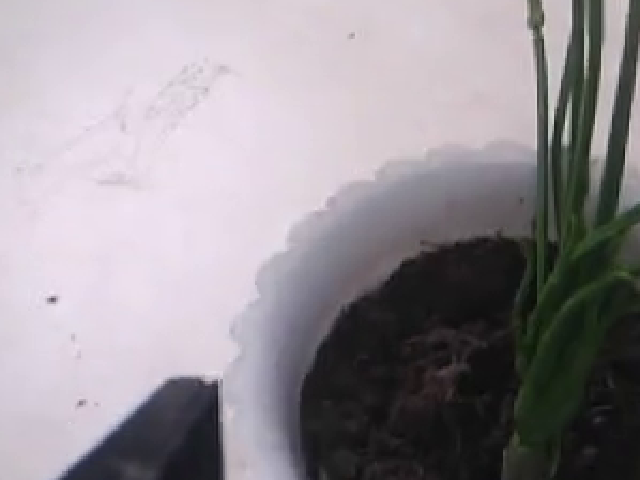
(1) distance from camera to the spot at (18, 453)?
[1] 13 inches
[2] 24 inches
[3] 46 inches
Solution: 1
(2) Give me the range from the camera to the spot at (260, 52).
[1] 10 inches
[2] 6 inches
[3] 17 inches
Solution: 3
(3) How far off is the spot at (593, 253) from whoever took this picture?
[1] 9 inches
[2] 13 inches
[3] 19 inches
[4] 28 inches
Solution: 1
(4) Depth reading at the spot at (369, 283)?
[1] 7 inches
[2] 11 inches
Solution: 2
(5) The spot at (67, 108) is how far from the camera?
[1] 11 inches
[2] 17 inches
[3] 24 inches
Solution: 2
